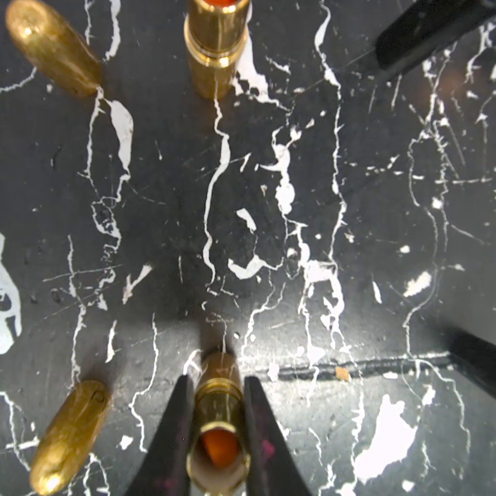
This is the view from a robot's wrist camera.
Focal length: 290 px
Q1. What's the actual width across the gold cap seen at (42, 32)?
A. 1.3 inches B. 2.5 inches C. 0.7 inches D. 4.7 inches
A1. C

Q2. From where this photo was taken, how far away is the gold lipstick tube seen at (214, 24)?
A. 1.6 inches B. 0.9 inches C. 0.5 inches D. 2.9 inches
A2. D

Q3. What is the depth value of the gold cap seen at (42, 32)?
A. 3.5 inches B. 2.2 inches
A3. A

